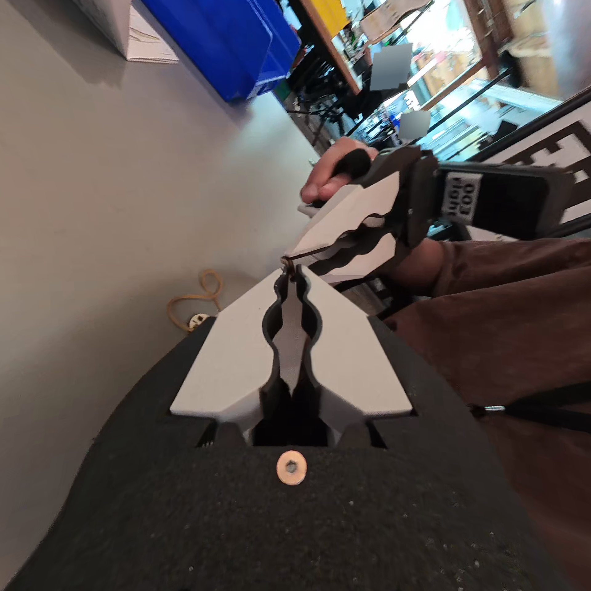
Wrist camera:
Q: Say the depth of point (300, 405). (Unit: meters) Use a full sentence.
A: In this image, the depth of point (300, 405) is roughly 0.230m.
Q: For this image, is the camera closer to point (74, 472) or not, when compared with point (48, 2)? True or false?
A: true
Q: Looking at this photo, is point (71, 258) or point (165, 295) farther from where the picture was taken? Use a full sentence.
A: Of point (71, 258) and point (165, 295), the more distant from the viewpoint is point (165, 295).
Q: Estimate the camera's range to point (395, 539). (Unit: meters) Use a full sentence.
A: The depth of point (395, 539) is 0.041m.
